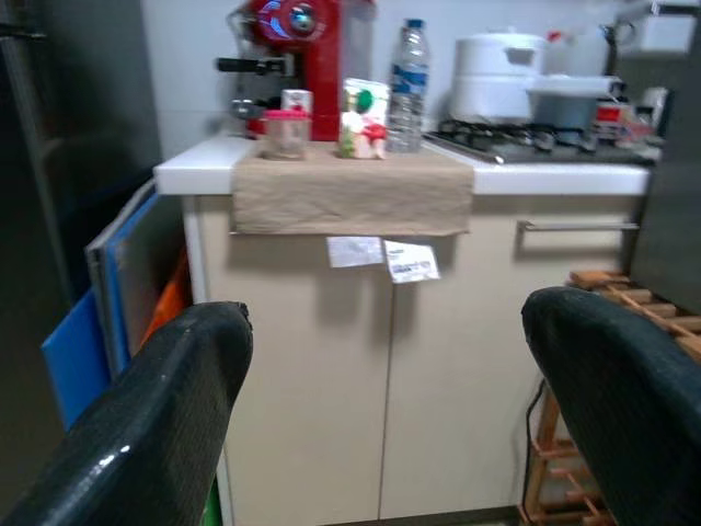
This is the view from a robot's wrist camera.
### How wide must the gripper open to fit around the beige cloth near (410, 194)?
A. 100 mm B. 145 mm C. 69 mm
A

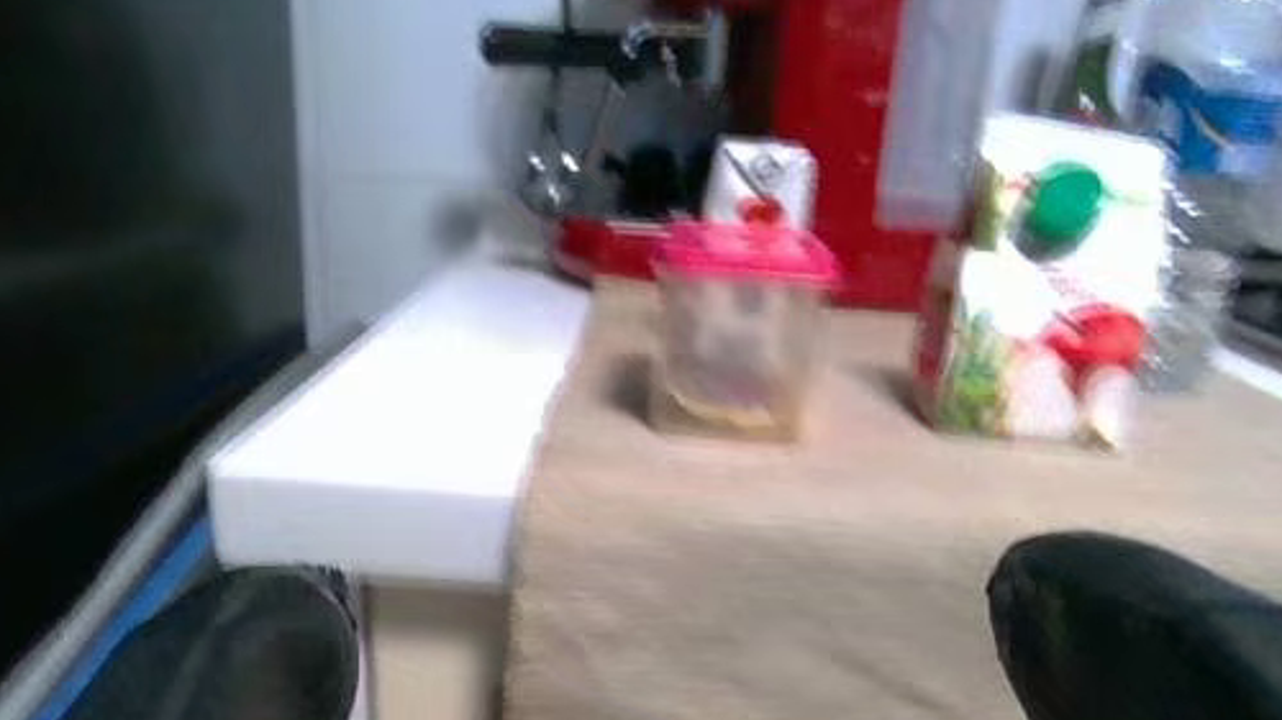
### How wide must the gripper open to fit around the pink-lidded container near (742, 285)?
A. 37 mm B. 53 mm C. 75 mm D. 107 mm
B

